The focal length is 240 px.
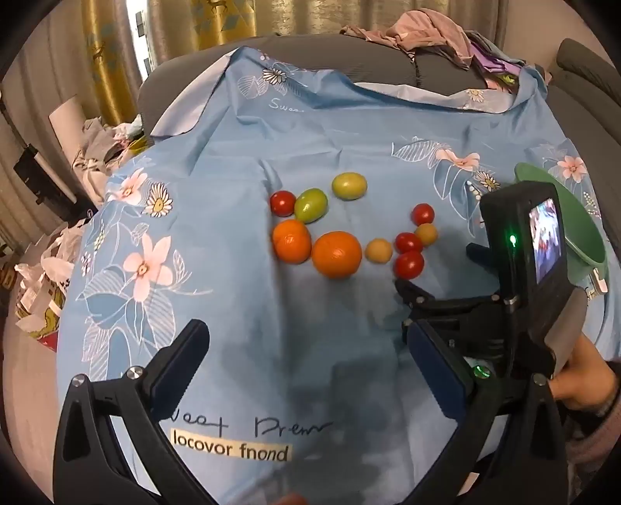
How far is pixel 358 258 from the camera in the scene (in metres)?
0.21

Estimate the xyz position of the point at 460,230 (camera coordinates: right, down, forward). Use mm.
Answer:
(189, -30, 258)

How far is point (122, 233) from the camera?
256 millimetres

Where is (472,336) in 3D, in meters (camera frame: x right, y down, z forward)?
(0.101, 0.052, 0.117)

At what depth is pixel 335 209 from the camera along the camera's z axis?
0.928 ft

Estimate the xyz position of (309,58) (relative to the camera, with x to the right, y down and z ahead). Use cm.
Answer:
(-0.2, -47.2, 43.0)

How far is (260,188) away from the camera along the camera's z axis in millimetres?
261

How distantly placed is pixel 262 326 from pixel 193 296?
87 millimetres

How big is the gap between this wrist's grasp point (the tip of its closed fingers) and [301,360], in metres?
0.06

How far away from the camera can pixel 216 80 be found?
0.41 m

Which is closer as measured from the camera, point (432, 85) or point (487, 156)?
point (487, 156)

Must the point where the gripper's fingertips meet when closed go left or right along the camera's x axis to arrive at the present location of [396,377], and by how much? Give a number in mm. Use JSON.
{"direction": "right", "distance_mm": 59}

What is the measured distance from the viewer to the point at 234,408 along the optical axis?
0.15m

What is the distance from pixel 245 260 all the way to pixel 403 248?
15.7 cm

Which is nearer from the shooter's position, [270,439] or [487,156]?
[270,439]

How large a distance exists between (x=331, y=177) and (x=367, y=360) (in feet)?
0.81

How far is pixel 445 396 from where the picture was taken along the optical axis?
2.59 inches

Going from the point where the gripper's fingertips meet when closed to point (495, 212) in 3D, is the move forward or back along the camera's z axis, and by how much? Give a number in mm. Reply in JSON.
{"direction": "back", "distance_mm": 31}

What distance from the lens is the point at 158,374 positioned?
0.209 ft

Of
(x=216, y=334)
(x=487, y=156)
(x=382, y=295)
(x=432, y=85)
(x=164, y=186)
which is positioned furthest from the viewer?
(x=432, y=85)

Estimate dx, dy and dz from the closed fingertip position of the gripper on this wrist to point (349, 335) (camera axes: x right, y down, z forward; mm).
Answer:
(33, 34, 59)

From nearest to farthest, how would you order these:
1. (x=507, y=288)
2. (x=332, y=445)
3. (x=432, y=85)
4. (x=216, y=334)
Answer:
(x=507, y=288), (x=332, y=445), (x=216, y=334), (x=432, y=85)

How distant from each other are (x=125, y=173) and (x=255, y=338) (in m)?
0.44

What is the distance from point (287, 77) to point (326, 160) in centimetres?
29.7

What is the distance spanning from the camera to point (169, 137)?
0.47 metres

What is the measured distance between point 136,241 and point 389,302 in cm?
31.1

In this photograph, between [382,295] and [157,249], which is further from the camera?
[157,249]
